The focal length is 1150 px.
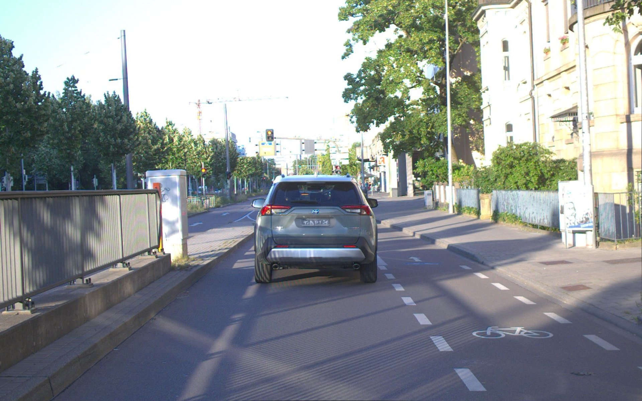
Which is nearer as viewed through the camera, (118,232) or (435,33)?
(118,232)

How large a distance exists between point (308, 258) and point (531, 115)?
129ft

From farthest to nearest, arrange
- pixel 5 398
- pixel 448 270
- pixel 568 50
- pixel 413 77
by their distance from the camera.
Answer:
1. pixel 413 77
2. pixel 568 50
3. pixel 448 270
4. pixel 5 398

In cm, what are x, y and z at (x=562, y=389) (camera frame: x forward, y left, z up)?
(869, -185, -146)

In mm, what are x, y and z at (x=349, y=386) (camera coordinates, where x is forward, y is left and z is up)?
(8995, -240, -1483)

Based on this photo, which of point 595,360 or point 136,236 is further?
point 136,236

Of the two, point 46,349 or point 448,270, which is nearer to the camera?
point 46,349

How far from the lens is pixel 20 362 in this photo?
336 inches

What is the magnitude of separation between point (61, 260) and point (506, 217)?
27859 mm

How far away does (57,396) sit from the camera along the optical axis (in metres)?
8.02

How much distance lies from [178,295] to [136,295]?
1202 millimetres

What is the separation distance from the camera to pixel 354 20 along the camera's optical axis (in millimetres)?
64104

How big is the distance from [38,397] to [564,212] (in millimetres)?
21937

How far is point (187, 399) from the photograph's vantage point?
8.37 metres

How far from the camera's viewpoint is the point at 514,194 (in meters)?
35.8

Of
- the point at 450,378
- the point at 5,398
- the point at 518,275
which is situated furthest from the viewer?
the point at 518,275

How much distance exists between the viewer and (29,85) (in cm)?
3580

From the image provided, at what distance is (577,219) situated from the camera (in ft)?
76.1

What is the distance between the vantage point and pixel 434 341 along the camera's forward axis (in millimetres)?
11456

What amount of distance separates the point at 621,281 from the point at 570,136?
2896 cm

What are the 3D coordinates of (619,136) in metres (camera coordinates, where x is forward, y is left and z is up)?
(28.00, -7.35, 1.46)

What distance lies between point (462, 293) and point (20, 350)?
8.97 meters

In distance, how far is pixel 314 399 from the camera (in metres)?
8.42
